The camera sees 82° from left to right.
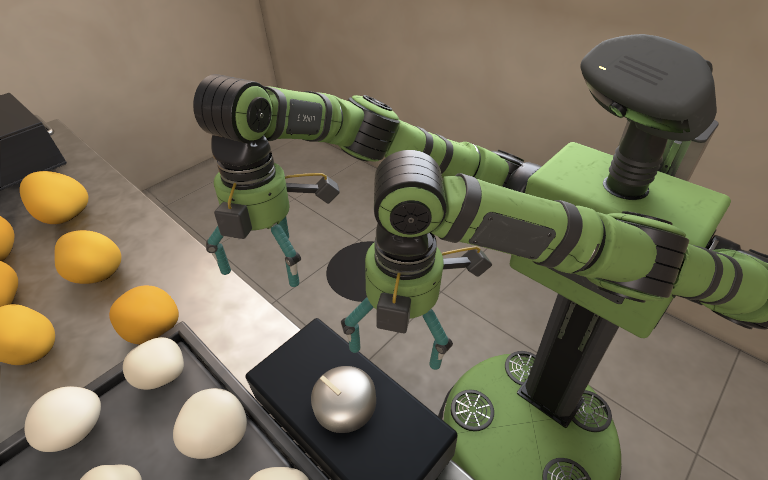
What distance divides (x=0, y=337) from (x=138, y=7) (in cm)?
206.2

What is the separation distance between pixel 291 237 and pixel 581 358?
64.73 inches

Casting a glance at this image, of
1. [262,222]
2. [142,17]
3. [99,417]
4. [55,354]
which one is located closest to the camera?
[262,222]

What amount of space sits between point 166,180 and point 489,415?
2448 millimetres

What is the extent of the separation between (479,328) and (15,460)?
156.9 cm

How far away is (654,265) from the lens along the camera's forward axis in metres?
0.457

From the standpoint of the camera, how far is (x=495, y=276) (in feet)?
7.058

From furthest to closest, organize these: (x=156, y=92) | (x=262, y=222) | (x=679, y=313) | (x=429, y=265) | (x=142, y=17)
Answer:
(x=156, y=92), (x=142, y=17), (x=679, y=313), (x=262, y=222), (x=429, y=265)

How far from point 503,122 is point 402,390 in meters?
1.554

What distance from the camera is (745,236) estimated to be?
1.570 m

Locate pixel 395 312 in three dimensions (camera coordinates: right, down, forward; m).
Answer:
(0.011, 0.071, 0.433)

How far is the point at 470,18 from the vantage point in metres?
1.858

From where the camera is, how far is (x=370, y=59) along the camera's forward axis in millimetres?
2388

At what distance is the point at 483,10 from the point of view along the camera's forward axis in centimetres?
180.0

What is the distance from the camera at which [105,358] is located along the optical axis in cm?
96.2

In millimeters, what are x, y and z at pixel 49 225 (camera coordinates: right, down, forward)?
(-980, -43, 1302)

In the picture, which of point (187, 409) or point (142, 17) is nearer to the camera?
point (187, 409)

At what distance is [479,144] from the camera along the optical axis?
2.179m

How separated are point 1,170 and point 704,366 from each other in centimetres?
261.8

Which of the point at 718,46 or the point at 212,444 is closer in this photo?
the point at 212,444

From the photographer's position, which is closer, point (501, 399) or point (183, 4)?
point (501, 399)

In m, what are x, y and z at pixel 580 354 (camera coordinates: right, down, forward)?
(0.515, 0.300, 1.164)

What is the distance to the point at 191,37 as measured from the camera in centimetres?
258.0
